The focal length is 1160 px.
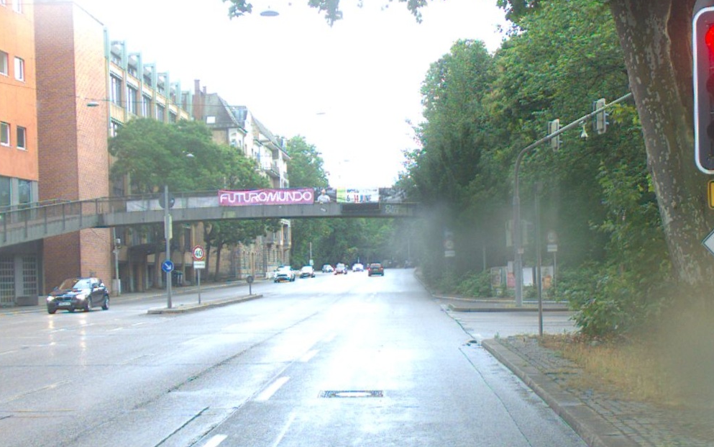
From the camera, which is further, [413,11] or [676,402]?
[413,11]

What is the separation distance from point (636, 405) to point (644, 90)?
1213 centimetres

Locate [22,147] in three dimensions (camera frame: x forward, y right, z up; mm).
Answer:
(71274, -20178, 4347)

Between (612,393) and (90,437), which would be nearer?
(90,437)

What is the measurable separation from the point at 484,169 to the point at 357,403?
187 feet

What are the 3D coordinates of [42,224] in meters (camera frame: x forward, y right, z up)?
(65.46, -17.52, -0.10)

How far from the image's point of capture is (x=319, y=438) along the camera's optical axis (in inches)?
419

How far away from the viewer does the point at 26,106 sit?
72.2m

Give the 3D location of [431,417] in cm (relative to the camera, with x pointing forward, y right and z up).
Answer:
(1211, 78, -194)

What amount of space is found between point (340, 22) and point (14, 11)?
49.9 metres

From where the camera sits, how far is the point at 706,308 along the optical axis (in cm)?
2165

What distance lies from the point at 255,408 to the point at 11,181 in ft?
197

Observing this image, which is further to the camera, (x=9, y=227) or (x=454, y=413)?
(x=9, y=227)

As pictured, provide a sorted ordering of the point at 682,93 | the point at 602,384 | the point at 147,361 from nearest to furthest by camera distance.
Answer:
1. the point at 602,384
2. the point at 147,361
3. the point at 682,93

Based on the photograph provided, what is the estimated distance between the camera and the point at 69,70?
7884 centimetres

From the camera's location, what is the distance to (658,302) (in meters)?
20.5

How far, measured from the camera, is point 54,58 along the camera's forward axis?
259ft

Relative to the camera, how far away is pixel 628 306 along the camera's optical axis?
820 inches

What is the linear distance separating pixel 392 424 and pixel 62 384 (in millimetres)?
6989

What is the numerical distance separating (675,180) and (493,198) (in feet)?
127

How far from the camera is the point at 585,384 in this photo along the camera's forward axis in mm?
13583

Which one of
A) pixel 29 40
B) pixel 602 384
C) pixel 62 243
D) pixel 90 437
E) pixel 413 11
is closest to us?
pixel 90 437

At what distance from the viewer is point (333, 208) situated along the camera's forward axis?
246 feet
